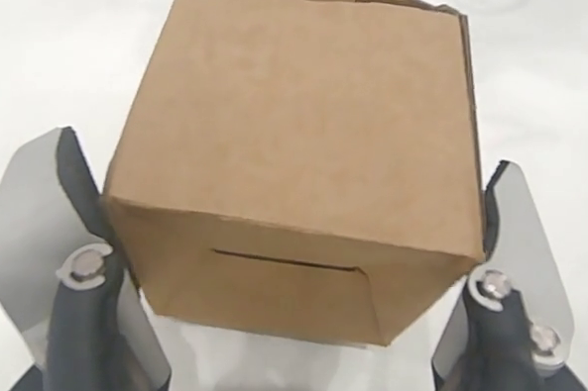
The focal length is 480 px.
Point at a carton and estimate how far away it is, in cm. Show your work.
Location: (299, 137)
Edge pixels: (121, 134), (479, 194)
Span in the image = √((479 − 121)² + (194 − 134)²) = 363 px
True span ≈ 7.7 cm
Depth = focal length × true span ÷ span in the image = 480 × 7.7 ÷ 363 = 10.2 cm
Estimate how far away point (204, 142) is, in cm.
10.2
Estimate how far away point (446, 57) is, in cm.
12.6
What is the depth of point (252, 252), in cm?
10.3
